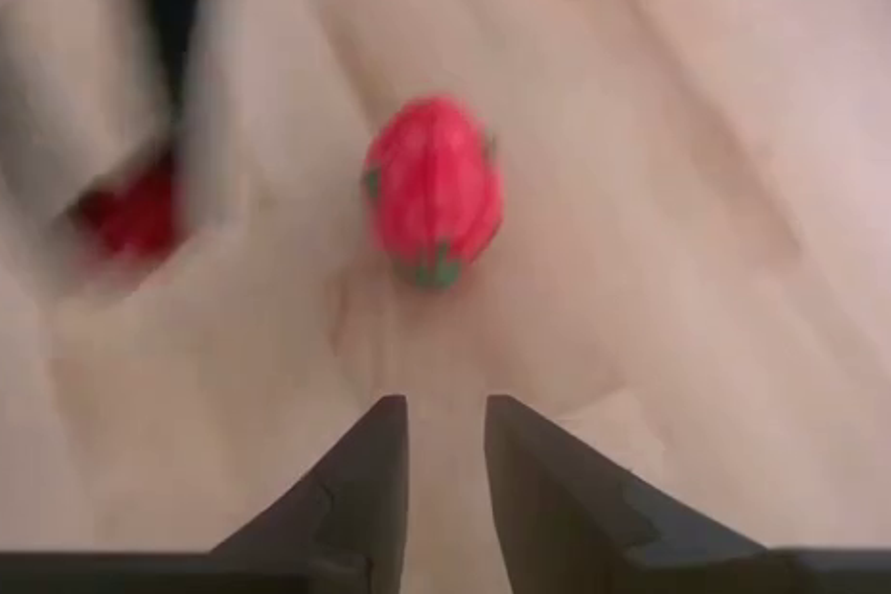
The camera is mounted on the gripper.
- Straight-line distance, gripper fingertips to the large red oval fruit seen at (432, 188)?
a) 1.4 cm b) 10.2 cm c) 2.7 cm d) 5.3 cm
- b
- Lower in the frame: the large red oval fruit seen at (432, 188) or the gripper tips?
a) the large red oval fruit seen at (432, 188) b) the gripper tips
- b
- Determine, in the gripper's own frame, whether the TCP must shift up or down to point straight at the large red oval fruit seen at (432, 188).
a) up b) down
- a
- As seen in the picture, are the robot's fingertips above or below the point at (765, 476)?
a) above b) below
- a
